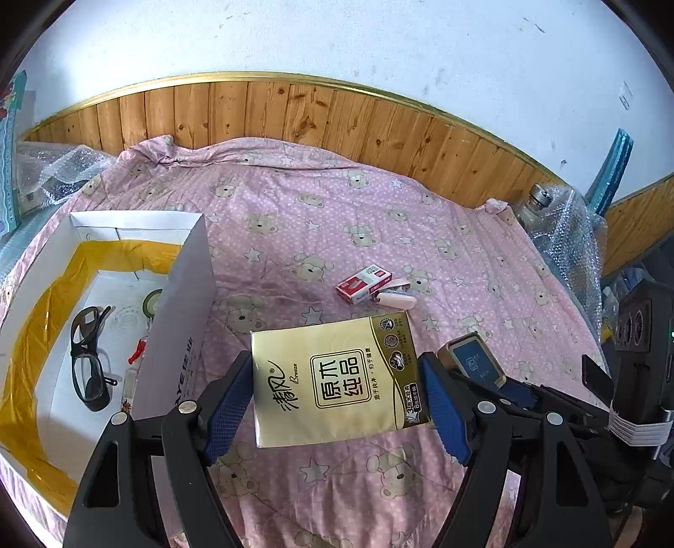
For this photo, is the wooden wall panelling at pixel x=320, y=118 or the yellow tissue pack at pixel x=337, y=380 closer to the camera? yellow tissue pack
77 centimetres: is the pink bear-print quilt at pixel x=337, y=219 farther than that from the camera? no
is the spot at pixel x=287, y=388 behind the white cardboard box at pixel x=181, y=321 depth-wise no
